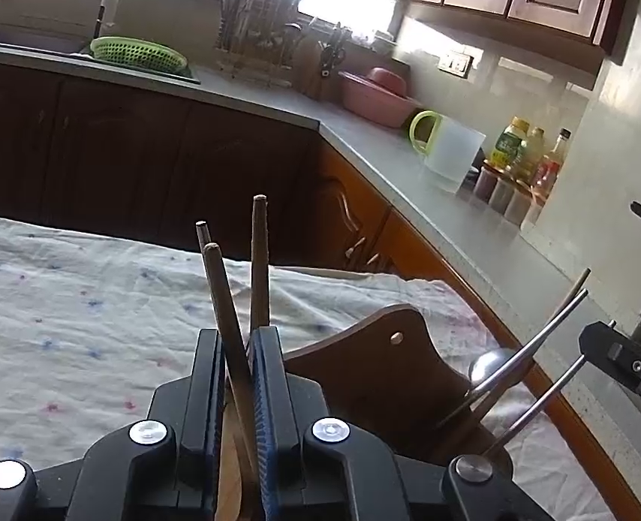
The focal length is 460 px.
From the look of it, point (64, 246) is 43 cm from the camera.
Checking point (4, 305) against point (596, 174), the one with less depth is point (4, 305).
From the lens, point (335, 124) is about 130 cm away.
A string stretched from point (596, 174) to point (4, 305) would measure 101 cm.
